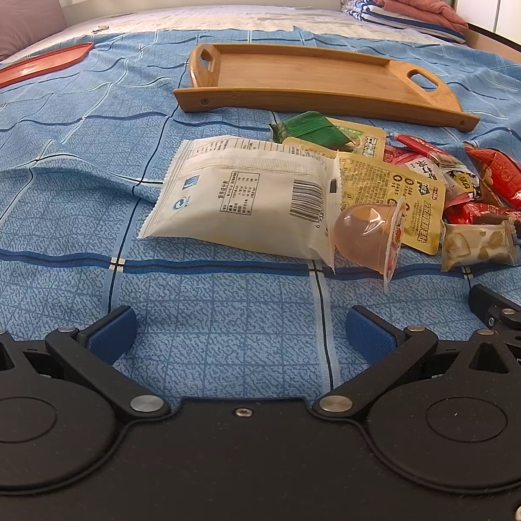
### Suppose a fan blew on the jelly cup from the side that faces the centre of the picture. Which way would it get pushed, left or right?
right

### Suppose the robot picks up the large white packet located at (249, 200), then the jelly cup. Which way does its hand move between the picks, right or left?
right

